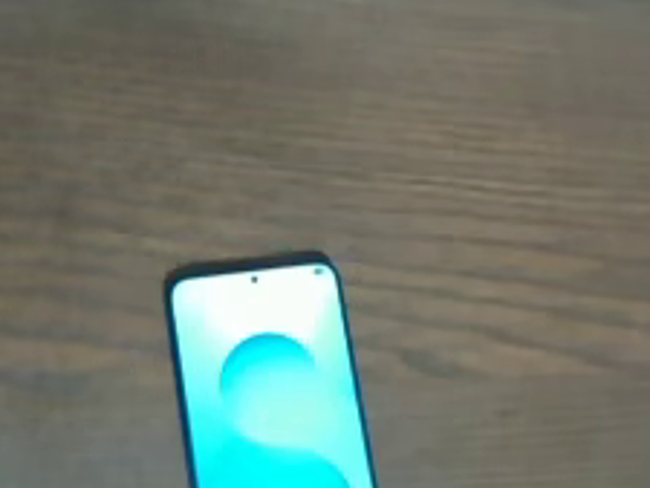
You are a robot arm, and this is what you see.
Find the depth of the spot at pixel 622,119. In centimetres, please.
roughly 48.6 cm
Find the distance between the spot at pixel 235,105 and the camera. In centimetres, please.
roughly 41.7 cm
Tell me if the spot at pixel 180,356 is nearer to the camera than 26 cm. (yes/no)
no
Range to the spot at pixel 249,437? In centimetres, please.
roughly 37.9 cm
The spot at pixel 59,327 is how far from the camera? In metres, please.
roughly 0.371 m
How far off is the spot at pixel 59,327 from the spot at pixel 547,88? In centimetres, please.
roughly 26.6 cm
